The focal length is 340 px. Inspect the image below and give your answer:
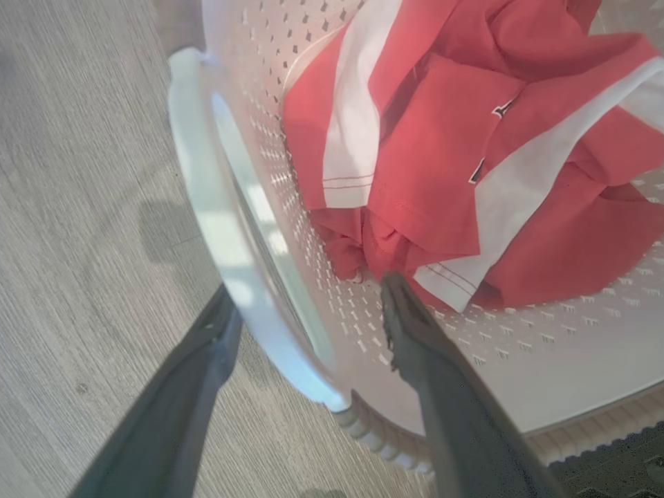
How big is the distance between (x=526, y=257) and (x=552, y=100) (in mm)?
85

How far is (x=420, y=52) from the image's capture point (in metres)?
0.17

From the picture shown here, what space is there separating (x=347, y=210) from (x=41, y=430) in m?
0.33

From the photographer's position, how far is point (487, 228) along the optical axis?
0.19 metres

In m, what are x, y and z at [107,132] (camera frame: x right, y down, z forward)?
(-0.157, -0.081, 0.227)

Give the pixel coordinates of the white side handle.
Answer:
[205, 187]

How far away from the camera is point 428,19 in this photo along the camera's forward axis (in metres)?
0.17

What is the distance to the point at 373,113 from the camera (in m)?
0.19

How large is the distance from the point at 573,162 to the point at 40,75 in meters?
0.34

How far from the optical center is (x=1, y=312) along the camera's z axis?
0.828ft

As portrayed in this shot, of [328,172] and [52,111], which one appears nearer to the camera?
[328,172]

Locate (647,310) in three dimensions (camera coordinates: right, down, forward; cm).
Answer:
(16.0, 3.1, 16.9)

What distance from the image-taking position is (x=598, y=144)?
0.538ft

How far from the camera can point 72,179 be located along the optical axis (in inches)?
9.17

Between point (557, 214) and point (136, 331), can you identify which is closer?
point (557, 214)

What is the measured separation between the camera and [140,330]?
0.871 feet

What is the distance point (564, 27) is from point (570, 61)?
0.02 meters
